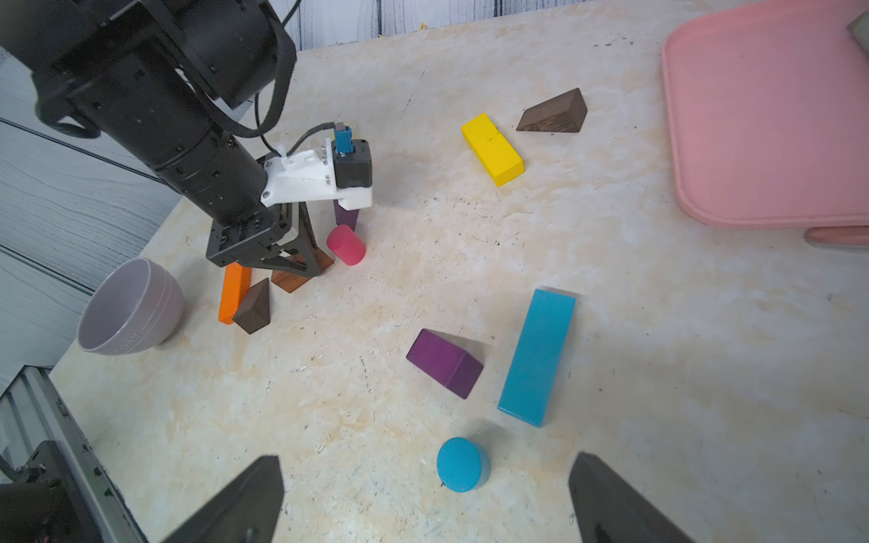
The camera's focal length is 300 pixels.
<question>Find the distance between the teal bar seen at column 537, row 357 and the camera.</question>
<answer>The teal bar seen at column 537, row 357 sits about 0.215 meters away.</answer>
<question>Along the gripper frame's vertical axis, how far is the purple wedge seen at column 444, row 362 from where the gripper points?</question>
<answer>In the gripper's frame, the vertical correction needed to align with the purple wedge seen at column 444, row 362 is 0.063 meters down.</answer>
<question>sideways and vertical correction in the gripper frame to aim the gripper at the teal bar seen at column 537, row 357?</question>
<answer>To center the teal bar seen at column 537, row 357 on the tool axis, the gripper moves 0.075 meters to the right and 0.049 meters down.</answer>
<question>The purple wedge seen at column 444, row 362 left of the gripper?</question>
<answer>No</answer>
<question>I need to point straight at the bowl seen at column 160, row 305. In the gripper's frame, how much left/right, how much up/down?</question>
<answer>To center the bowl seen at column 160, row 305 on the tool axis, the gripper moves 0.315 meters to the left and 0.086 meters down.</answer>
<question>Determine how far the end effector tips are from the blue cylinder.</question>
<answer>Distance is 0.109 meters.</answer>
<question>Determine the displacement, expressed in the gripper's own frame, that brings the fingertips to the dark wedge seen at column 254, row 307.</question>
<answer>In the gripper's own frame, the offset from the fingertips to the dark wedge seen at column 254, row 307 is 0.193 meters to the left, 0.078 meters down and 0.224 meters forward.</answer>
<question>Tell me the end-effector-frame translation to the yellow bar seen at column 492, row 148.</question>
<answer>In the end effector's own frame, reaching the yellow bar seen at column 492, row 148 takes a move of 0.061 meters to the right, 0.069 meters up and 0.272 meters forward.</answer>
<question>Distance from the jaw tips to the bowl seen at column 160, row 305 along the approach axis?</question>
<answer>Estimated 0.244 meters.</answer>
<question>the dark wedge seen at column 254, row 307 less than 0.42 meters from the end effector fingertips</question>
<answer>Yes</answer>
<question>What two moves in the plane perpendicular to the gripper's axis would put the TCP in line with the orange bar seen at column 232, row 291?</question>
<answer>The sideways and vertical offset from the gripper's axis to the orange bar seen at column 232, row 291 is 0.241 meters to the left and 0.080 meters down.</answer>
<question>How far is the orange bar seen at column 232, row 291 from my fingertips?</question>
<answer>roughly 0.367 meters</answer>
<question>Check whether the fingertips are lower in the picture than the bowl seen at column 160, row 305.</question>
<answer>Yes.</answer>
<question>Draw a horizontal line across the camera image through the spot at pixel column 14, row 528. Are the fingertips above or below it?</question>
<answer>The fingertips appear above the spot at pixel column 14, row 528 in the camera image.</answer>
